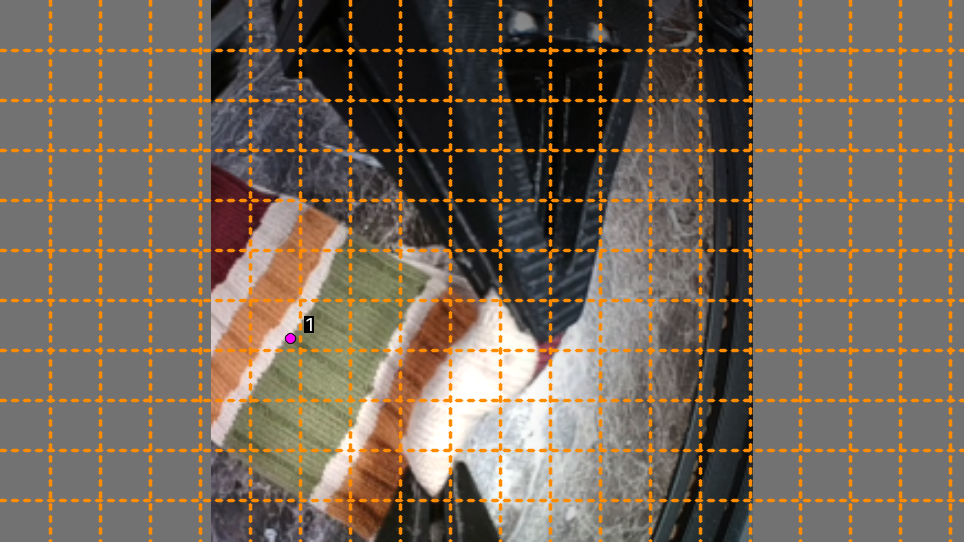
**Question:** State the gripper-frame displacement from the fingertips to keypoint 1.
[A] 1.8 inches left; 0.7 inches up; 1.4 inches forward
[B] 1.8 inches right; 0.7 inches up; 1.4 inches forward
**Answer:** [A] 1.8 inches left; 0.7 inches up; 1.4 inches forward

